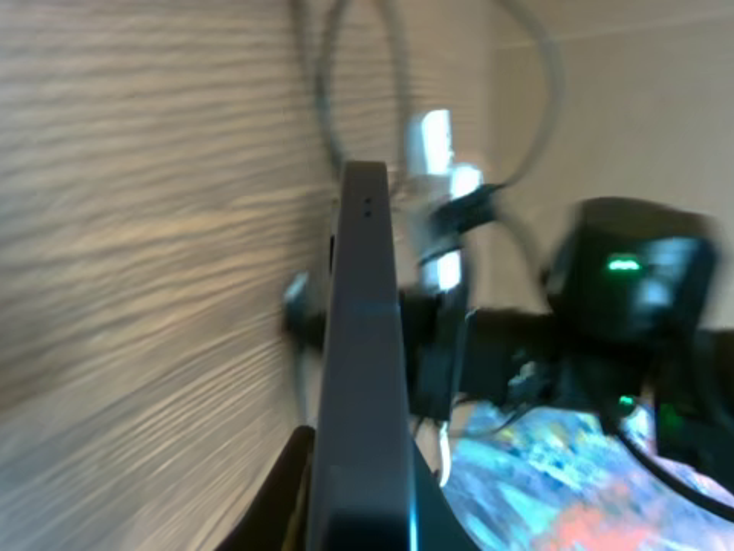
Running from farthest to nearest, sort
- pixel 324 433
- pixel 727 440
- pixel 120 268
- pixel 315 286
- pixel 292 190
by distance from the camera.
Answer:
pixel 315 286
pixel 292 190
pixel 727 440
pixel 120 268
pixel 324 433

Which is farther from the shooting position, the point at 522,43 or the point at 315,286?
the point at 522,43

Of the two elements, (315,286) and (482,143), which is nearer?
(315,286)

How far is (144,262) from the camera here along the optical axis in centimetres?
21.7

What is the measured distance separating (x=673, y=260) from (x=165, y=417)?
256 millimetres

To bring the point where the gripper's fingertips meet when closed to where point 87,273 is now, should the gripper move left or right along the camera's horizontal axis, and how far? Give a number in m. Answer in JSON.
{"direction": "left", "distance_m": 0.104}

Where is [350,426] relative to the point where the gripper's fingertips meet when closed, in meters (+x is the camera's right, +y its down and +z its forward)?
(0.006, -0.014, -0.029)

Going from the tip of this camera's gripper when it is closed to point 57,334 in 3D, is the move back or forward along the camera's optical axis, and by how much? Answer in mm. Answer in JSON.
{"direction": "forward", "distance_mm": 86}

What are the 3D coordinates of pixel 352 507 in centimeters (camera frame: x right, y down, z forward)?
(-0.2, 2.7, 5.7)

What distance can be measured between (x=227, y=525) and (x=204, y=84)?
0.792ft

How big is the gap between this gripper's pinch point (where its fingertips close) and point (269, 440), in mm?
235

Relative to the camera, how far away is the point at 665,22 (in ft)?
2.472

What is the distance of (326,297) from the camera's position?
1.217 feet

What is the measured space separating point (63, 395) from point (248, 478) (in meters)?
0.141

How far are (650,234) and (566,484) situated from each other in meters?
0.886

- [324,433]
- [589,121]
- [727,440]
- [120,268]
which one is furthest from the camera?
[589,121]

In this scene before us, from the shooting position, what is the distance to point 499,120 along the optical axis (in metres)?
0.878

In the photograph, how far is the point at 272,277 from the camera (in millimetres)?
308

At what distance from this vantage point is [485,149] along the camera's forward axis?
85.1cm

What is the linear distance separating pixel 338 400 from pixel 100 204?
6.70 inches

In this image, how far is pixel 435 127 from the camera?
512mm

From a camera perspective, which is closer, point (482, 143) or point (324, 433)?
point (324, 433)

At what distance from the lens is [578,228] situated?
26.2 cm

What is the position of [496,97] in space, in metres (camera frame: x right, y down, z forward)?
(0.221, -0.307, 0.871)

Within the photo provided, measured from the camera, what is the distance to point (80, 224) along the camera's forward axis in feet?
0.614

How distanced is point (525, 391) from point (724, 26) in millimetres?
731

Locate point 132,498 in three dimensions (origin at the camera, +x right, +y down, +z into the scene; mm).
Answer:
(-106, 100, 216)
